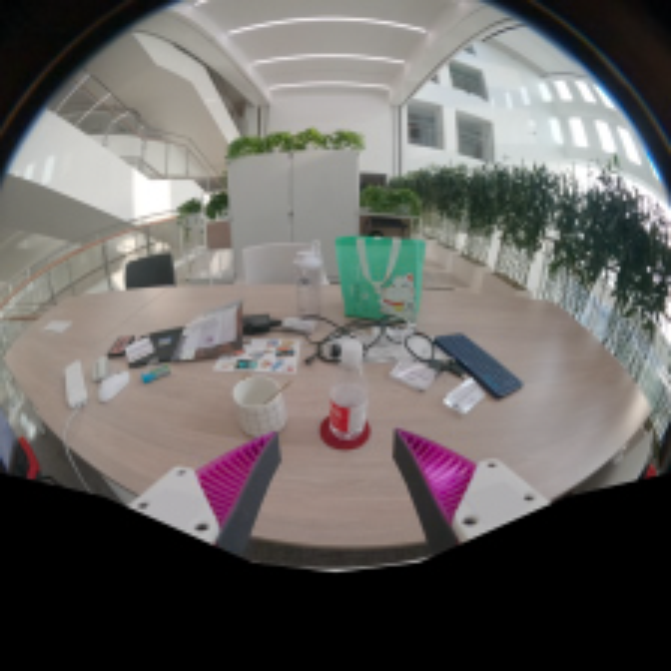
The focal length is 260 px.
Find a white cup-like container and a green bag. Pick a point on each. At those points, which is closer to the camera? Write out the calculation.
White cup-like container: pixel (256, 414), depth ≈ 38.7 cm
Green bag: pixel (378, 277), depth ≈ 73.7 cm
Depths: 38.7 < 73.7
Closer: white cup-like container
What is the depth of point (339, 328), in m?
0.73
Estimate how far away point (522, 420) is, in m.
0.43
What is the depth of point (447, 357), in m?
0.64
